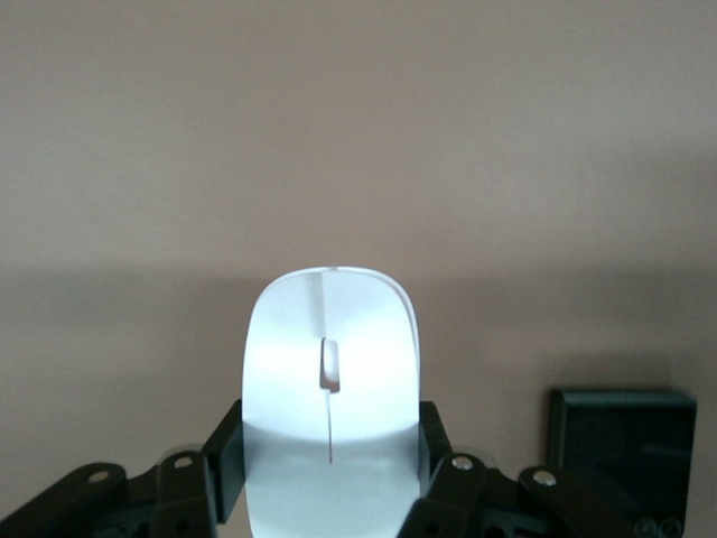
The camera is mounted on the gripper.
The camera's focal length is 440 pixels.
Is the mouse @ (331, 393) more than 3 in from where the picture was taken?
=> yes
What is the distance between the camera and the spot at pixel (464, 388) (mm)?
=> It's 233 mm away.
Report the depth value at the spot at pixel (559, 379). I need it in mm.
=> It's roughly 234 mm from the lens.
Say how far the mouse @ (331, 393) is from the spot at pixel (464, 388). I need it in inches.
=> Roughly 4.7 in.
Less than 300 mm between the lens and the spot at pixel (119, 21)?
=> yes
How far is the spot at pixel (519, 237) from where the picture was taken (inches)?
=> I'd say 9.0 in.
